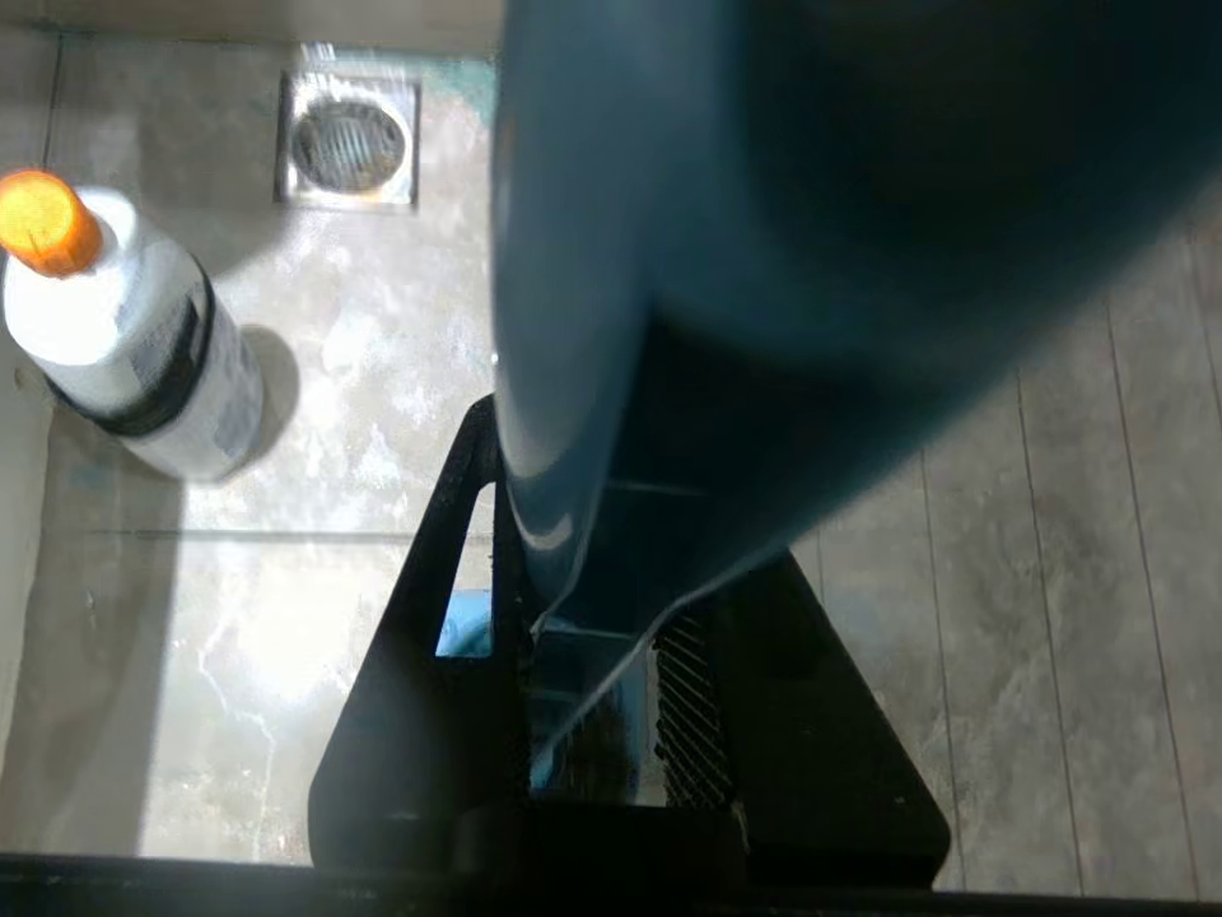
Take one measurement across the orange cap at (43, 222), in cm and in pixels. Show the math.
True span ≈ 3.0 cm
Endpoints: (12, 254), (73, 192)
Apparent span = √((73 − 12)² + (254 − 192)²) = 87 px
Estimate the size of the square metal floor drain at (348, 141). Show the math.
True span ≈ 9.8 cm
Endpoints: (279, 136), (416, 146)
Apparent span = √((416 − 279)² + (146 − 136)²) = 137 px
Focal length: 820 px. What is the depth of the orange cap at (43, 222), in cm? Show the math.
Depth = focal length × true span / apparent span = 820 × 3.0 / 87 = 28.3 cm
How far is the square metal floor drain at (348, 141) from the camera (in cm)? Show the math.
Depth = focal length × true span / apparent span = 820 × 9.8 / 137 = 58.7 cm
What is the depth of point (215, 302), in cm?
41.6
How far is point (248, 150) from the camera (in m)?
0.577
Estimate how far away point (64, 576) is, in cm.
50.8
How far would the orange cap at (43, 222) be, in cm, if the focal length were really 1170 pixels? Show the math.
Depth = focal length × true span / apparent span = 1170 × 3.0 / 87 = 40.3 cm
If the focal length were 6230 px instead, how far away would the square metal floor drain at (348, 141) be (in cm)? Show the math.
Depth = focal length × true span / apparent span = 6230 × 9.8 / 137 = 445.6 cm
